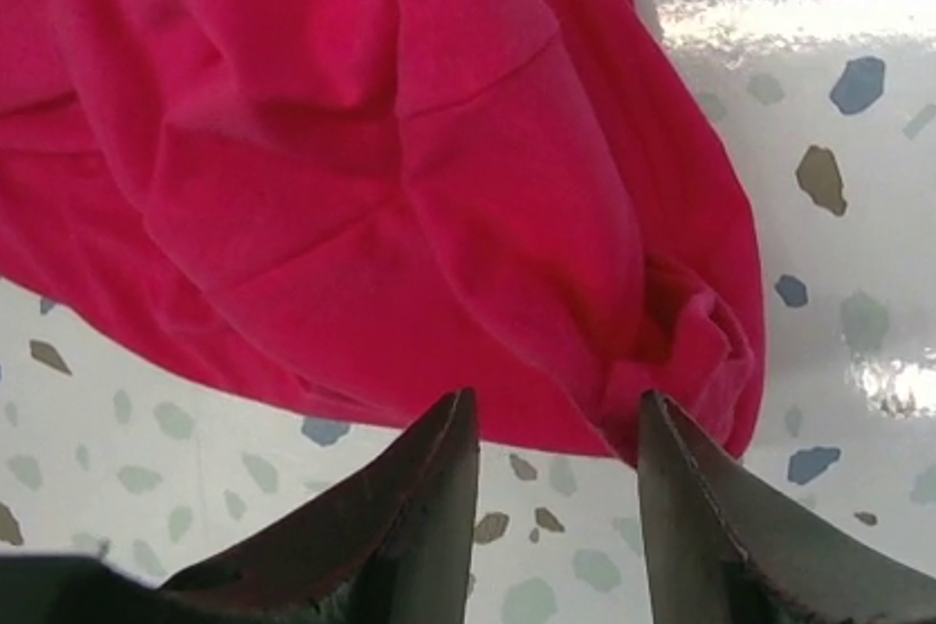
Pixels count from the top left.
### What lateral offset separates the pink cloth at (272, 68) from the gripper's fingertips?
0.058 metres to the left

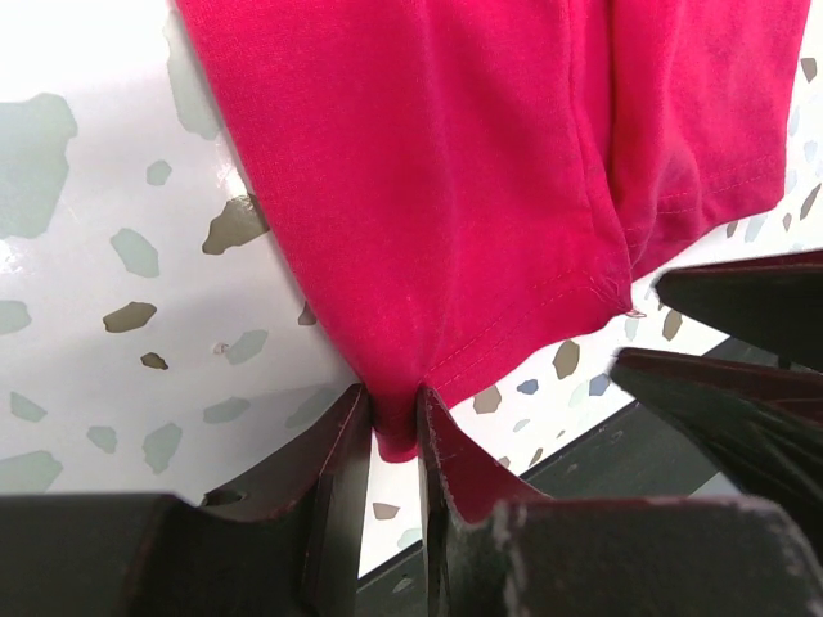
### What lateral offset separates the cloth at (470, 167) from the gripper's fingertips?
0.022 metres to the right

